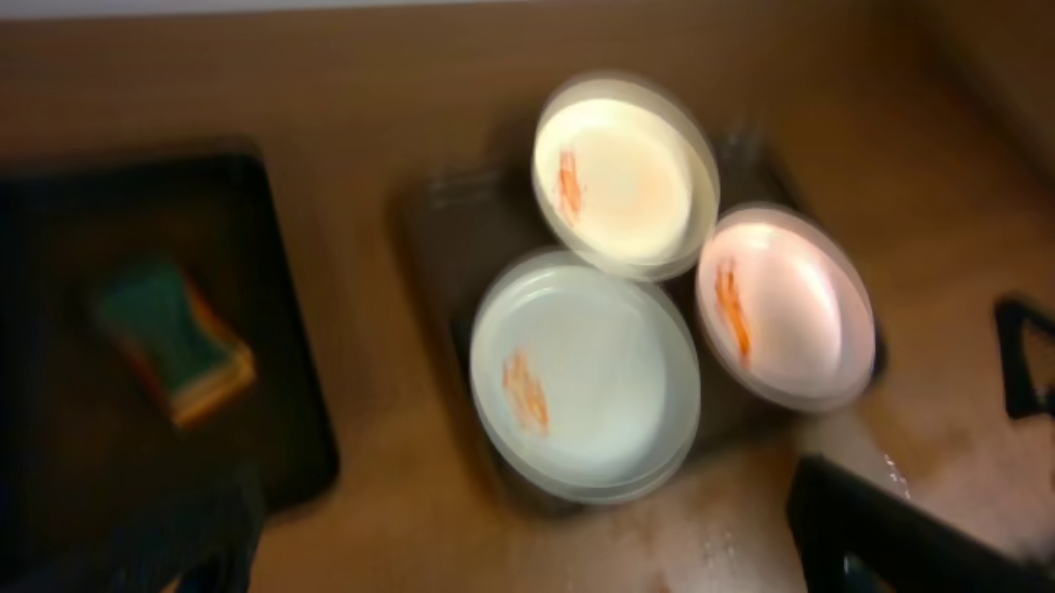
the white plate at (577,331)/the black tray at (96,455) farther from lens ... The white plate.
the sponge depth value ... 34.8cm.
